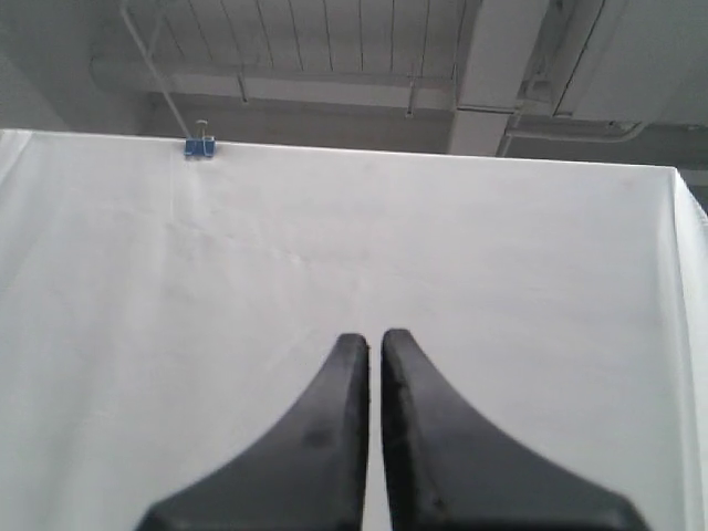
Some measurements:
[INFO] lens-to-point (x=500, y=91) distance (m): 2.90
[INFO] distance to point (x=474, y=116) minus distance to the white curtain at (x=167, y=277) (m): 2.25
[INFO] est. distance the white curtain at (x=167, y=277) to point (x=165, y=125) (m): 3.74
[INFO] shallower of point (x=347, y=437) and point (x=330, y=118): point (x=347, y=437)
